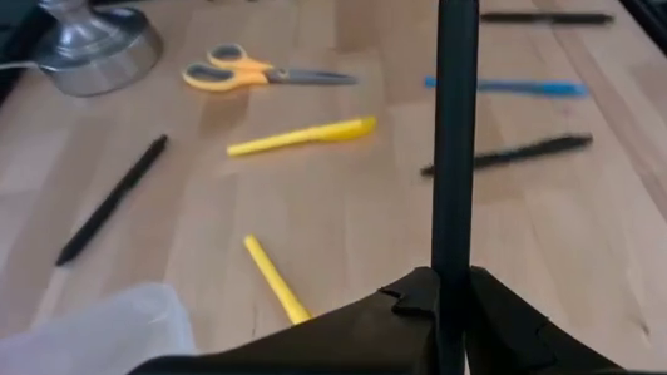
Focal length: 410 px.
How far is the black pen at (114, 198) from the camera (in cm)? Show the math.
Real size ≈ 14.3 cm
Opposite edges: (59, 265), (167, 136)
Size in the image = sqrt((167 - 59)^2 + (265 - 136)^2) = 168 px
Distance = focal length * real size / size in the image = 410 * 14.3 / 168 = 34.9 cm
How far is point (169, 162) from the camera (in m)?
0.38
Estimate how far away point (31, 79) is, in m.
0.48
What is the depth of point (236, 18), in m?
0.52
